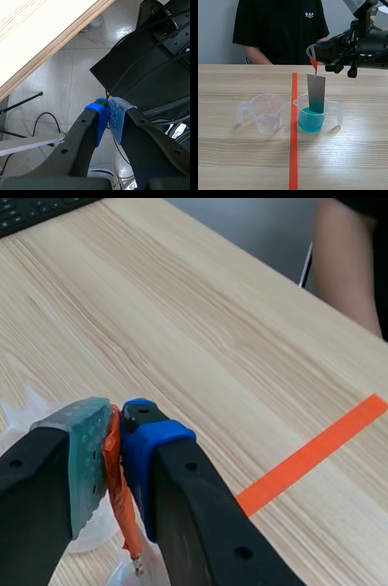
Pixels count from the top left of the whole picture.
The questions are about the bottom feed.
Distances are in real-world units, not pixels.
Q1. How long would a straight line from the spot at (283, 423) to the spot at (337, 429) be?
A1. About 0.048 metres.

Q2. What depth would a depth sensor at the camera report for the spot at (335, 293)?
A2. 0.629 metres or so.

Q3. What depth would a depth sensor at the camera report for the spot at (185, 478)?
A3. I'd say 0.085 metres.

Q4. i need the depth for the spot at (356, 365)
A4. It's about 0.452 metres away.

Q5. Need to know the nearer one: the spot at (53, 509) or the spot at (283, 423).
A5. The spot at (53, 509) sits closer.

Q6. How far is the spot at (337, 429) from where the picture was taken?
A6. Depth: 0.404 metres.

